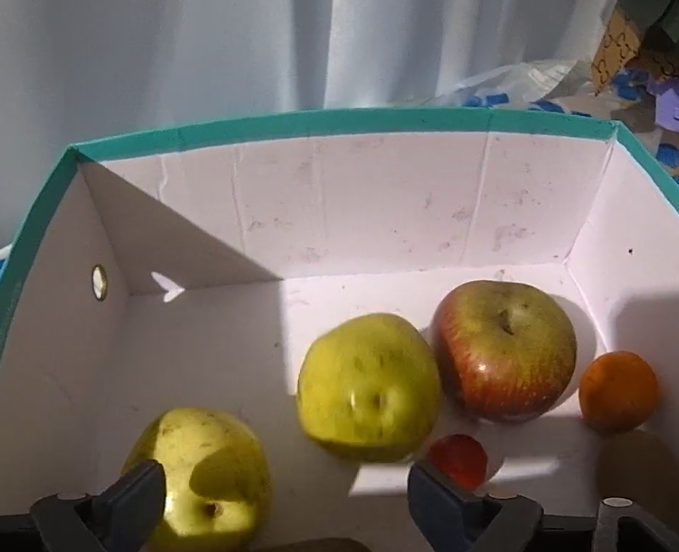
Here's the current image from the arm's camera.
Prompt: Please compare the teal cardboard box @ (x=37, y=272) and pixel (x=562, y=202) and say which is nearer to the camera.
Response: teal cardboard box @ (x=37, y=272)

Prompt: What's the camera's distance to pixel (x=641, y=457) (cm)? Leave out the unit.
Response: 20

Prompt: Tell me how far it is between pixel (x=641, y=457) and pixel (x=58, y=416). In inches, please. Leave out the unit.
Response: 10

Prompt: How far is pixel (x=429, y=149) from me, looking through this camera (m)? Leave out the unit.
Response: 0.26

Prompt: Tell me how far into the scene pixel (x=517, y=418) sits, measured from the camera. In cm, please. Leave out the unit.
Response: 22

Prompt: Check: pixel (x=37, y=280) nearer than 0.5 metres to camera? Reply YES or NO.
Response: YES

